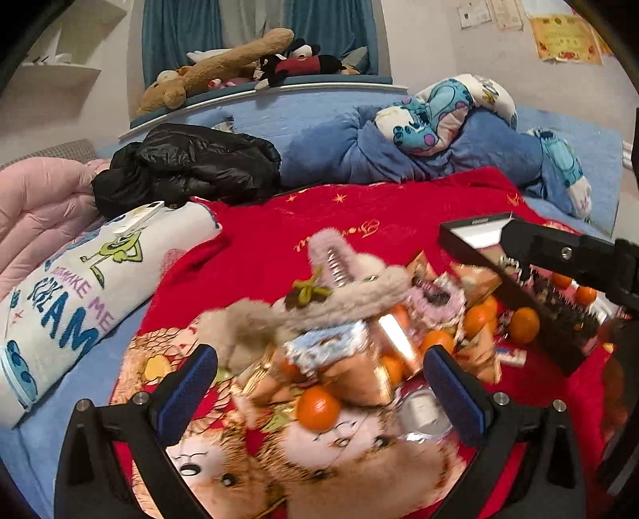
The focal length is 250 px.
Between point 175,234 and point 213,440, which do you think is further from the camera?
point 175,234

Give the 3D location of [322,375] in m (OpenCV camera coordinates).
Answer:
(0.001, 0.070, 0.158)

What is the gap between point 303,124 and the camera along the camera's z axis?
106.2 centimetres

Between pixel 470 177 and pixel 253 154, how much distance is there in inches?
26.65

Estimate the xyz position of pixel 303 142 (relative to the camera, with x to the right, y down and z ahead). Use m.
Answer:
(-0.050, -0.403, 0.671)

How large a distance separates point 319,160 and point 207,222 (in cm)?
41.5

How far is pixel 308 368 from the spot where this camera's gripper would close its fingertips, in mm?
40

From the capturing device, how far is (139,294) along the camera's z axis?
0.306 metres

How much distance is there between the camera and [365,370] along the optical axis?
5.96 inches

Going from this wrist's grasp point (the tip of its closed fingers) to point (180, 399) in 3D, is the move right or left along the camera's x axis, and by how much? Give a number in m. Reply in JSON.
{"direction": "left", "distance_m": 0.050}

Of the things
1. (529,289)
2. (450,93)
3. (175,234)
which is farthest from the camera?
(450,93)

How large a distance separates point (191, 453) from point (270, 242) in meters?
0.372

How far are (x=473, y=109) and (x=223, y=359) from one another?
0.914 m

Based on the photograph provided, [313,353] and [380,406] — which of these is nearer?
[313,353]

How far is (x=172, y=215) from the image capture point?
39.3 centimetres

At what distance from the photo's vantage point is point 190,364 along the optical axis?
0.086m

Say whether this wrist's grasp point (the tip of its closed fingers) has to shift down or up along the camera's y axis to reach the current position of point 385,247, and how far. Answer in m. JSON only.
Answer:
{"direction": "up", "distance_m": 0.079}

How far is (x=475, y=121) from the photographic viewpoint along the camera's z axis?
543mm

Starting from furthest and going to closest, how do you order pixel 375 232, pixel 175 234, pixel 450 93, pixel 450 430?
pixel 450 93 → pixel 375 232 → pixel 175 234 → pixel 450 430

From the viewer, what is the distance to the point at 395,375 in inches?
6.88

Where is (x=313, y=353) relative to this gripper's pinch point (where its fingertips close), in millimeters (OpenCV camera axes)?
(-4, 17, 23)

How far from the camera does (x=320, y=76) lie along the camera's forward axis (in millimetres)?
914

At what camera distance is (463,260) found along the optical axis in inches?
12.84

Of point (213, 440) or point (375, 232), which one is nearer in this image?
point (213, 440)

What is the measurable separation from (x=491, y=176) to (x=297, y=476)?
789 mm

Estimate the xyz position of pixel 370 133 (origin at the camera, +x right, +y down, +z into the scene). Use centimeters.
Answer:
(15.9, -44.2, 66.2)

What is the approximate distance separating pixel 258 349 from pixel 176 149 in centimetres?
66.3
